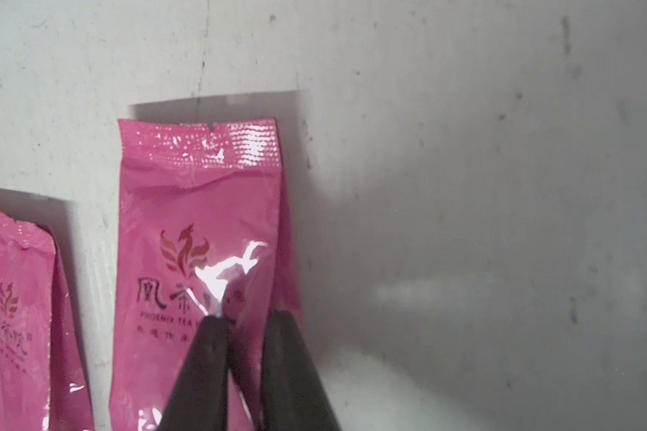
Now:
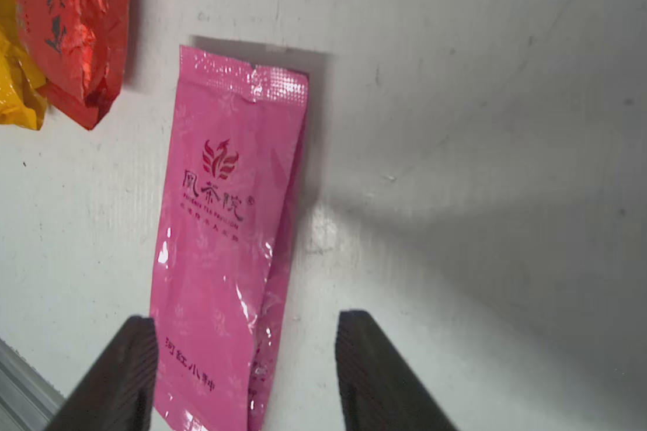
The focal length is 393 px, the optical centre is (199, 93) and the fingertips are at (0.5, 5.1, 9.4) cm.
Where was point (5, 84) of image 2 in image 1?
out of view
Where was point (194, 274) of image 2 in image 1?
[7, 404]
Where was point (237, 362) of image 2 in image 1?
out of view
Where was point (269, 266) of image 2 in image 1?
[51, 389]
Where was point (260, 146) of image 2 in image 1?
[31, 288]
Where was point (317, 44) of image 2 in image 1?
[65, 194]
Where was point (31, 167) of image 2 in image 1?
out of view
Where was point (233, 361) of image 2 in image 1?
out of view
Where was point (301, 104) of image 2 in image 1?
[52, 252]
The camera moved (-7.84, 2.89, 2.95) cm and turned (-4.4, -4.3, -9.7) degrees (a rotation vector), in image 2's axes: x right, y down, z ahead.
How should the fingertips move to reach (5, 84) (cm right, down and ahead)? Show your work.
In image 1: out of view, so can't triangulate
Estimated depth ~ 18.4 cm
Right of the camera = (x - centre x) * depth / focal length = (5 - 199) * 18.4 / 393 = -9.1 cm
Down from the camera = (y - centre y) * depth / focal length = (84 - 93) * 18.4 / 393 = -0.4 cm
From the fingertips = (right, down, depth) - fingertips = (-9.1, -0.4, 18.4) - (0.5, 5.1, 9.4) = (-9.6, -5.5, 9.0) cm
If I closed now, would that point be between the fingertips? no
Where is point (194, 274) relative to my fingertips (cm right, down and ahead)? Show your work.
In image 1: (7, 404)
Lens distortion: small
Corrected for the turn = (7, 404) rotated by (4.4, 4.3, 9.7) degrees = (8, 317)
Parallax in x = 8 - 194 = -186 px
Pixels from centre = 8 - 199 = -191 px
Depth = (focal length * move right - pixels from centre * move ahead) / parallax = (393 * (-7.84) - (-191) * 2.95) / (-186) = (-3081.12 - (-563.45)) / (-186) = -2517.67 / (-186) = 13.5 cm
Right of the camera ~ -0.2 cm
Down from the camera ~ 5.8 cm
From the fingertips = (right, down, depth) - fingertips = (-0.2, 5.8, 13.5) - (0.5, 5.1, 9.4) = (-0.7, 0.7, 4.1) cm
If I closed now, would that point be between the fingertips? no
